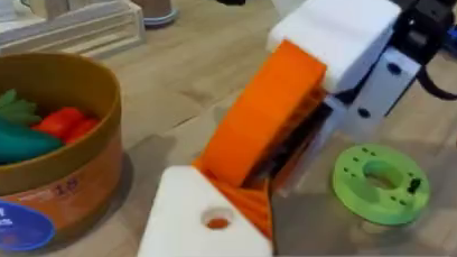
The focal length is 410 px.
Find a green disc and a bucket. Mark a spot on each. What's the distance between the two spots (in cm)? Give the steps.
Green disc: pixel (380, 183), depth ≈ 39.5 cm
Bucket: pixel (27, 204), depth ≈ 26.3 cm
Difference across the image ≈ 26.4 cm
Depth difference = 39.5 − 26.3 = 13.2 cm
Straight-line distance = √(difference across the image² + depth difference²) = √(26.4² + 13.2²) = 29.5 cm
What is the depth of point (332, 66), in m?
0.16
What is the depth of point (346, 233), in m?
0.35
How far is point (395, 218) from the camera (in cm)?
35.2
